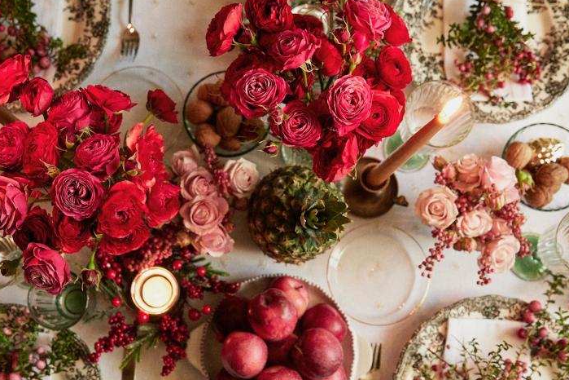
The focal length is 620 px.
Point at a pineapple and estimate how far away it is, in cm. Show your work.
Pixel: (295, 214)
Edges: (249, 218), (347, 210)
Size in pixels = √((347 − 249)² + (218 − 210)²) = 98 px
Real size ≈ 10.5 cm
Distance = focal length × real size / size in pixels = 620 × 10.5 / 98 = 66.4 cm
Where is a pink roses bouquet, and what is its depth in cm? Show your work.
Pixel: (474, 214)
Edges: (458, 160), (490, 280)
Size in pixels = √((490 − 458)² + (280 − 160)²) = 124 px
Real size ≈ 14.1 cm
Distance = focal length × real size / size in pixels = 620 × 14.1 / 124 = 70.5 cm
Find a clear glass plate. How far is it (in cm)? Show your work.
Pixel: (378, 274)
Edges: (354, 228), (400, 320)
Size in pixels = √((400 − 354)² + (320 − 228)²) = 103 px
Real size ≈ 13.0 cm
Distance = focal length × real size / size in pixels = 620 × 13.0 / 103 = 78.3 cm
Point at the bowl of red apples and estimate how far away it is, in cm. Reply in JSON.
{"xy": [277, 352], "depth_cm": 71.3}
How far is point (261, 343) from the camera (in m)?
0.694
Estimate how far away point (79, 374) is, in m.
0.766
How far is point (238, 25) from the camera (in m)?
0.536
